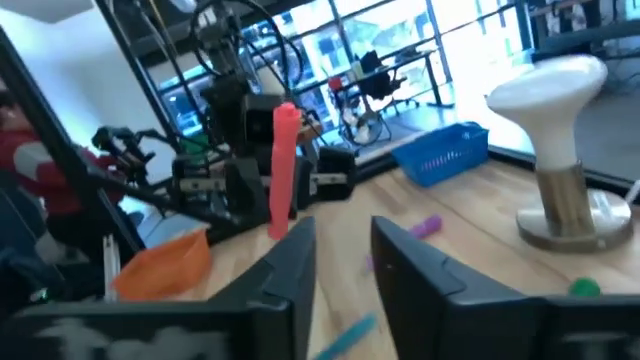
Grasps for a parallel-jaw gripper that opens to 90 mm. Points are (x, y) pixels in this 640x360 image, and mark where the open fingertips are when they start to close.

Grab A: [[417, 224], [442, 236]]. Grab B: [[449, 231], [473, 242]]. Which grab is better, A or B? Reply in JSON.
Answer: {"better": "A", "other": "misses"}

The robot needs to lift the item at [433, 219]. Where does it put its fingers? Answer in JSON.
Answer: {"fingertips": [[416, 236], [448, 222]]}

